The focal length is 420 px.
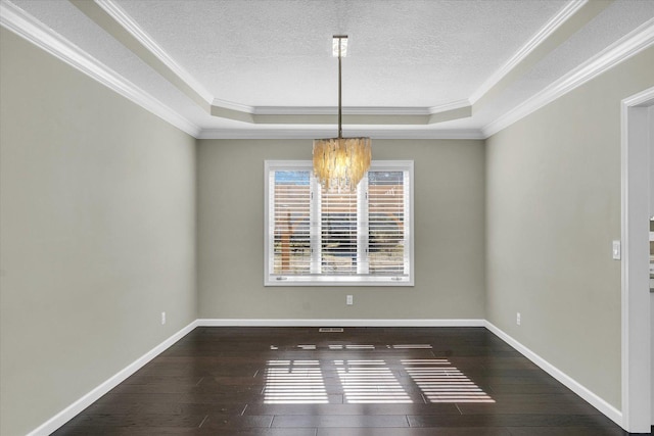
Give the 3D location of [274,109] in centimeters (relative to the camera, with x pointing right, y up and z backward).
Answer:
(-65, 134, -526)

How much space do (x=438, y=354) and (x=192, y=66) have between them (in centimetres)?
378

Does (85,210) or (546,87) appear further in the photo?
(546,87)

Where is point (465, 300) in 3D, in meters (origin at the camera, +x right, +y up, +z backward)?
(1.88, -1.12, -5.77)

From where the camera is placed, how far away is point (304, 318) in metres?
5.79

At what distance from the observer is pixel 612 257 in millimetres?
3061

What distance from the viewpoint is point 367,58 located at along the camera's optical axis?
3.69m

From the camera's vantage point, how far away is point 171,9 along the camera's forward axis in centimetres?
281

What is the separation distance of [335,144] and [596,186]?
202 centimetres

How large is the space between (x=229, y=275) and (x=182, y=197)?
1256 mm

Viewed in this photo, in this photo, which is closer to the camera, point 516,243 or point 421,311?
point 516,243

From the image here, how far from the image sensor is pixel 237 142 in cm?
581

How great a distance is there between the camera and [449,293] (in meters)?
5.77

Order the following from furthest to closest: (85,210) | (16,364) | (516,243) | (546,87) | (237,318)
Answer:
1. (237,318)
2. (516,243)
3. (546,87)
4. (85,210)
5. (16,364)

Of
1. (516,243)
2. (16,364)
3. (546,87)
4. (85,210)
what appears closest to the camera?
(16,364)

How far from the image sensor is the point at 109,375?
3.57m

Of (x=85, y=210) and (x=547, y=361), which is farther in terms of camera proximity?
(x=547, y=361)

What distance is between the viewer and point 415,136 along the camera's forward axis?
5.77m

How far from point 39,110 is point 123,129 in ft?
3.54

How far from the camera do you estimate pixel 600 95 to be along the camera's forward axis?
3.19 meters

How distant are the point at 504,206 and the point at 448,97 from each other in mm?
1470

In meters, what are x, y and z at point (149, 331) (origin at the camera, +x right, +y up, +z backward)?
(-1.80, -1.15, -4.32)

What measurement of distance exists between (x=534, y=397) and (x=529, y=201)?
1.93 m
